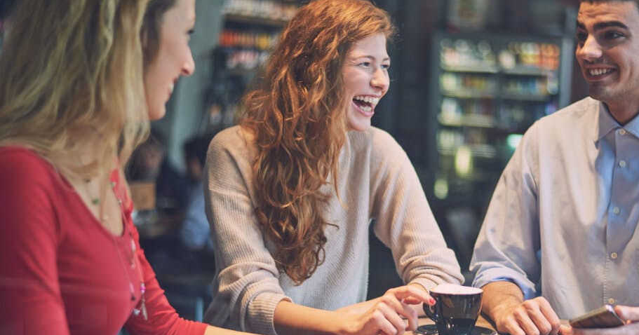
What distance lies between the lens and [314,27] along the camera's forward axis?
6.41 feet

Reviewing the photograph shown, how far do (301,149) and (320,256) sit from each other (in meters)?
0.25

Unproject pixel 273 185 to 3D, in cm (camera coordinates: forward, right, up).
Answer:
(186, -10, -4)

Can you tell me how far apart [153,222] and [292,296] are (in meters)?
3.29

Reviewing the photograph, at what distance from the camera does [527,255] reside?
2063 mm

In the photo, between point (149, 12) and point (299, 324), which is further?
point (299, 324)

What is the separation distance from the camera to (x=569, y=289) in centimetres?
200

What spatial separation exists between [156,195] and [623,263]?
4.42m

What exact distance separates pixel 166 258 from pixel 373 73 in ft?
8.98

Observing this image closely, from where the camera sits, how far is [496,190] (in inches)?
85.6

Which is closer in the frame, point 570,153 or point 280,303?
point 280,303

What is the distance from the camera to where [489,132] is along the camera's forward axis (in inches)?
352

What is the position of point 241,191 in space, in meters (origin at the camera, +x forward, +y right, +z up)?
(1.87, -0.17, -0.05)

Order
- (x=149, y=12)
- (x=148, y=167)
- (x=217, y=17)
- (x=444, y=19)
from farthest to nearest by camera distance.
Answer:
(x=444, y=19) → (x=217, y=17) → (x=148, y=167) → (x=149, y=12)

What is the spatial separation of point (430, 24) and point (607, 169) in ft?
25.1

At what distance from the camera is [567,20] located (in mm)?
8788

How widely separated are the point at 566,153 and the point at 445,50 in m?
7.18

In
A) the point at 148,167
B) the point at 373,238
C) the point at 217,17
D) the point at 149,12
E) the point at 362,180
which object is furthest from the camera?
the point at 217,17

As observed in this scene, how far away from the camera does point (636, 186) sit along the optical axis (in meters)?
1.92

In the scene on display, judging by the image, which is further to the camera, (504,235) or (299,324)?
(504,235)

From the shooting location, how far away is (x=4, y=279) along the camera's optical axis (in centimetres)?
106

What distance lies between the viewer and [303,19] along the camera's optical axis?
1.99m

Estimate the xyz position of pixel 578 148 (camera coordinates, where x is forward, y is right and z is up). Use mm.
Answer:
(2047, 644, 48)
